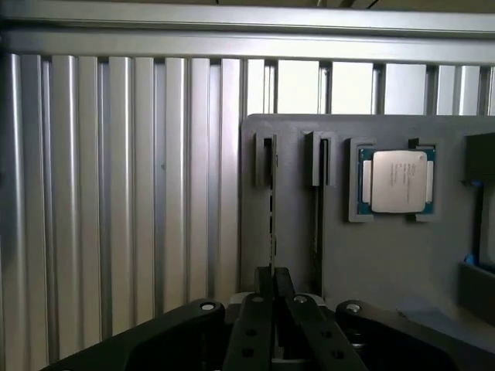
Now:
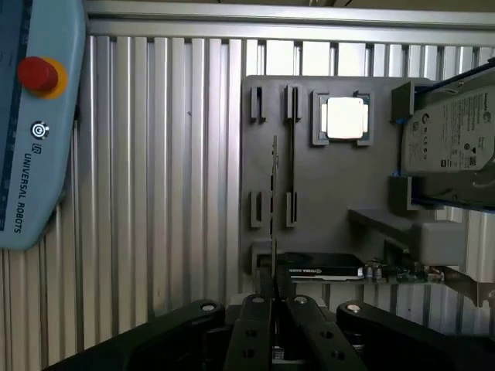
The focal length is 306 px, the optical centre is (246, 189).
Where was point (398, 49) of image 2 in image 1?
[475, 73]
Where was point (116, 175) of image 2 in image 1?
[56, 261]
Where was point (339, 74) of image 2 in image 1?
[388, 110]
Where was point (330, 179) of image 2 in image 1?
[373, 268]
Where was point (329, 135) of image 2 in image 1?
[375, 208]
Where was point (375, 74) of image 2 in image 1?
[439, 110]
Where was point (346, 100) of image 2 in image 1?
[400, 155]
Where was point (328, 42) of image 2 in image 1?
[370, 63]
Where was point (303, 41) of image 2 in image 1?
[333, 61]
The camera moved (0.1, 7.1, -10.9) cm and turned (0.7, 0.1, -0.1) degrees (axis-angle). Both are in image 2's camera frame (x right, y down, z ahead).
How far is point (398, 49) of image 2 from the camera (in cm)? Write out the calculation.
Same point in image 1: (475, 73)
Lens distortion: small
Without the rotation = (475, 73) rotated by (-0.7, -0.1, 0.1) degrees = (473, 78)
Parallax in x = 473 - 398 = 75 px
Pixels from centre = 473 - 246 = 227 px
Depth = (focal length * move right - pixels from centre * move ahead) / parallax = (306 * 0.1 - 227 * (-10.9)) / 75 = (30.6 - (-2474.3)) / 75 = 2504.9 / 75 = 33.4 cm
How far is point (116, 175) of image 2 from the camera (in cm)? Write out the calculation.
Same point in image 1: (56, 261)
Lens distortion: small
Without the rotation = (56, 261) rotated by (-0.7, -0.1, 0.1) degrees = (55, 265)
Parallax in y = 265 - 175 = 90 px
Pixels from centre = 265 - 189 = 76 px
Depth = (focal length * move down - pixels from centre * move ahead) / parallax = (306 * 7.1 - 76 * (-10.9)) / 90 = (2172.6 - (-828.4)) / 90 = 3001 / 90 = 33.3 cm
